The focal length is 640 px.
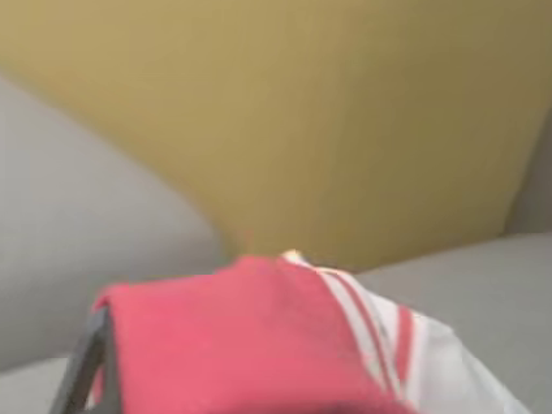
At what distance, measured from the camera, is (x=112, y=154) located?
0.702m

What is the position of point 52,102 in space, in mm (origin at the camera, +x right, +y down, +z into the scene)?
(-330, -160, 925)

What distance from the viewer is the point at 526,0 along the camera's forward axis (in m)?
0.608

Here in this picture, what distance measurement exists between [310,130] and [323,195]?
0.058 metres

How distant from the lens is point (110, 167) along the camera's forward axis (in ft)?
2.119

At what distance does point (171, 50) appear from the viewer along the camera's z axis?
2.264 ft

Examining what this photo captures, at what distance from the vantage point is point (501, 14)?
592mm

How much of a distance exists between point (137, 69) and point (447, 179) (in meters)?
0.355

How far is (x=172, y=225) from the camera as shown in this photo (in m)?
0.573

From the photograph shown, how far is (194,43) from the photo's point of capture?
658mm

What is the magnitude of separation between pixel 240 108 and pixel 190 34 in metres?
0.109

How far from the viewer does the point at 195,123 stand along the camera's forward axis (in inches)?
26.37

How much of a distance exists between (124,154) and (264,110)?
9.83 inches

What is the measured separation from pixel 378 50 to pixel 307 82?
60 millimetres

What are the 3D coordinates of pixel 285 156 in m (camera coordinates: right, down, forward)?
(0.006, -0.044, 0.591)

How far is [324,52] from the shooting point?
548 mm

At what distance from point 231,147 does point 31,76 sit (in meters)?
0.498

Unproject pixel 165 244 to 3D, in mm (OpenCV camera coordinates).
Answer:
(-95, 32, 548)
